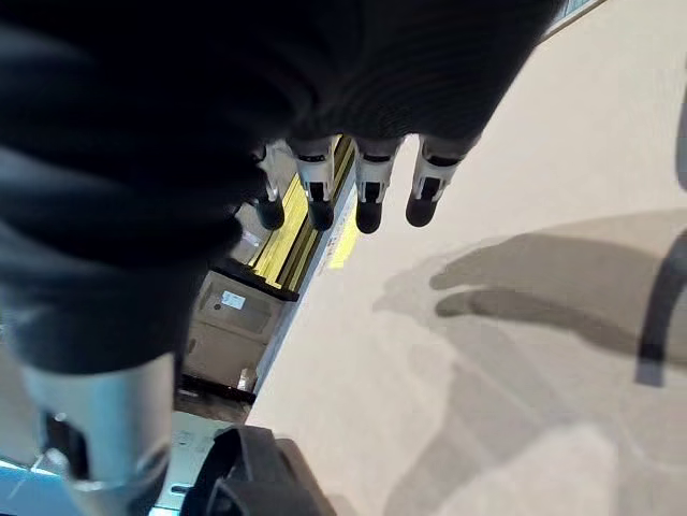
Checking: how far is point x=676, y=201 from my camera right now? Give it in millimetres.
About 122 millimetres.

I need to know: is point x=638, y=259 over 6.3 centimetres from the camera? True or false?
True.

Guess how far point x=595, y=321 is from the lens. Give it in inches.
About 5.0 inches.

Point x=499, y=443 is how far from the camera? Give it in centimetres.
About 13.8 centimetres.

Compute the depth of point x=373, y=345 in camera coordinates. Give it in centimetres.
About 23.6 centimetres.

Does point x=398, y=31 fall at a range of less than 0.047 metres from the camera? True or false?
False.

